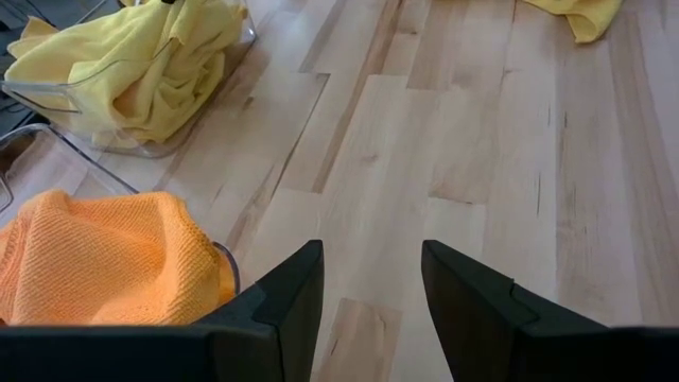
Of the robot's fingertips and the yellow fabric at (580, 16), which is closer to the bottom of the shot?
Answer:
the robot's fingertips
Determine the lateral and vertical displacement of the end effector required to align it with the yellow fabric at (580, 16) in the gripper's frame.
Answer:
0.222 m to the right, then 0.106 m up
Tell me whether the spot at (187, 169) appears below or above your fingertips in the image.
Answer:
above
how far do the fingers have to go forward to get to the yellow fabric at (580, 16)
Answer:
~0.276 m
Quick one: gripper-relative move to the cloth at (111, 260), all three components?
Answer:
0.130 m to the left, then 0.037 m down, then 0.058 m forward
